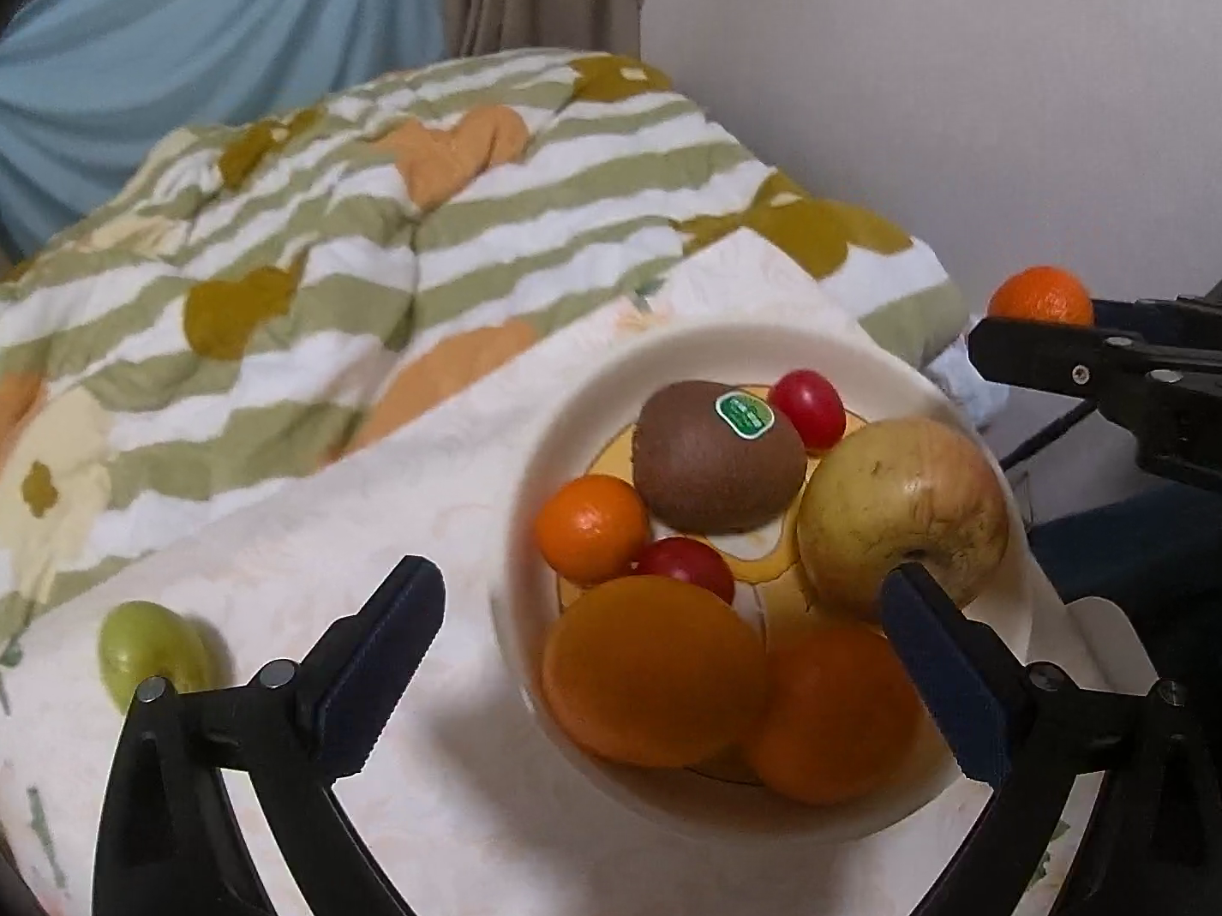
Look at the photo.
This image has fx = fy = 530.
> Estimate the width of the kiwi at (718, 463): is it below 10 centimeters? (yes/no)
yes
> Imagine sliding the kiwi at (718, 463) to where the white plate at (875, 386) is: how far left/right, up/down and forward/back does it go, by the camera's axes?
right 7.4 centimeters, up 2.8 centimeters, forward 5.1 centimeters
